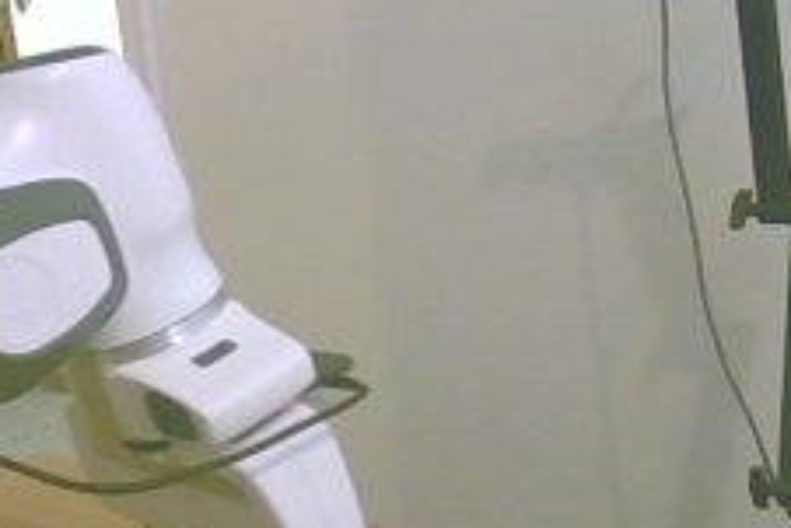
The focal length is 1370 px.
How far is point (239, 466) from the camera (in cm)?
59.7
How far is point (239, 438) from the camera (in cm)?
60.0
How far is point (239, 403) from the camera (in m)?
0.592
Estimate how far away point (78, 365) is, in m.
0.633
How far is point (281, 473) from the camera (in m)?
0.596
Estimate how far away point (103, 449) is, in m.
0.730
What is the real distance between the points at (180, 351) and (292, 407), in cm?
5.7
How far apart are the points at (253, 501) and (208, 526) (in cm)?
5.6
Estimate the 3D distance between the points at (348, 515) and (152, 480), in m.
0.122
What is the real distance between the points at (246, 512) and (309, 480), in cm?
4.1
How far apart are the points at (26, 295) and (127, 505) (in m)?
0.214
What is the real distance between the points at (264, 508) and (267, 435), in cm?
3.6
